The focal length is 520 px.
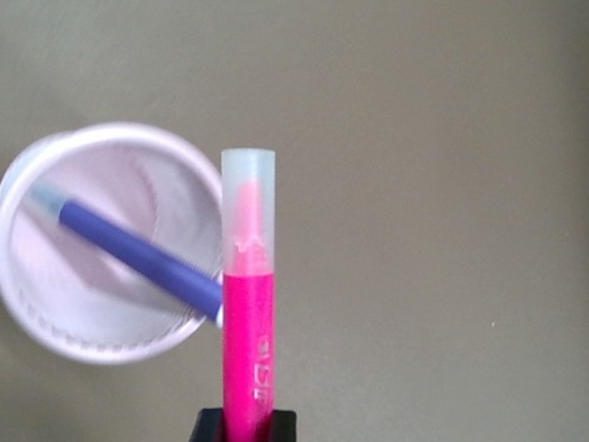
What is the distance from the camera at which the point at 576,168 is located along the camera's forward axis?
527mm

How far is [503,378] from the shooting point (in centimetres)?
51.6

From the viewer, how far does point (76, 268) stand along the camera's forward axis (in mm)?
275

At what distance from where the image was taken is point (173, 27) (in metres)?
0.291

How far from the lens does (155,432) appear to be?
1.043 feet

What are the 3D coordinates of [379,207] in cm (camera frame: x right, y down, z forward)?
(6.4, -1.0, 39.1)

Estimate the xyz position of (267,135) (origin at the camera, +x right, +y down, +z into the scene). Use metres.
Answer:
(-0.017, -0.054, 0.331)

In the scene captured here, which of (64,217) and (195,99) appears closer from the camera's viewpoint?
(64,217)

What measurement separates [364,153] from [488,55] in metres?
0.148

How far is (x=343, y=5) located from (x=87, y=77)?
0.174 meters

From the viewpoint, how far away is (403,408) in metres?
0.441

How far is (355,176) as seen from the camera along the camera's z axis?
0.375m

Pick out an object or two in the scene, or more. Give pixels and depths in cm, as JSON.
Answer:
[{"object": "holder", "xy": [41, 320], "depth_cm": 18.6}, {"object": "magenta pen", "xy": [249, 333], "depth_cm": 13.8}]

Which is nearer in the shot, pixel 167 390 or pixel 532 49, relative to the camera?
pixel 167 390

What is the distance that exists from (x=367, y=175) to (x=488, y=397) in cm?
28.4

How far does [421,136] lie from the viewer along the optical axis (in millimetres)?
404

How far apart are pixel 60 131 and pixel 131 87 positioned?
45 mm

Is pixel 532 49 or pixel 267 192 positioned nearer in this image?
pixel 267 192
